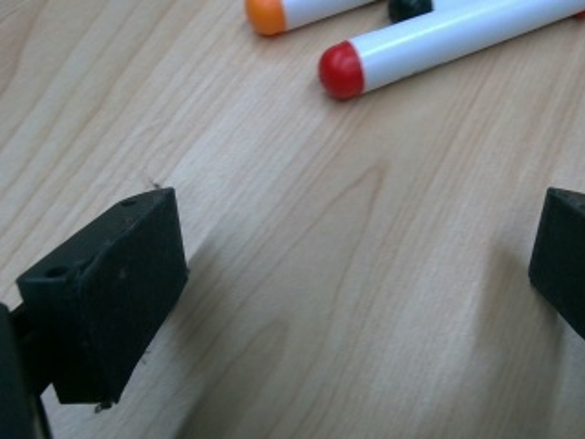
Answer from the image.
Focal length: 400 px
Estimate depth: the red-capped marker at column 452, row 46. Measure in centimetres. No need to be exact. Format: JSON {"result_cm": 11}
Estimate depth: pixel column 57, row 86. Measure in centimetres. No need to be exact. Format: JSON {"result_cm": 13}
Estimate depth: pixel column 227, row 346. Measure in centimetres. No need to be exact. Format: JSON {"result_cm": 9}
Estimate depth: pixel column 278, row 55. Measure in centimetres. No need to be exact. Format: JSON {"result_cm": 13}
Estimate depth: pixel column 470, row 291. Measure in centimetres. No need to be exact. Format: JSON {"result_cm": 9}
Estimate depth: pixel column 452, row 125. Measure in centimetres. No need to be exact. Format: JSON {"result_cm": 11}
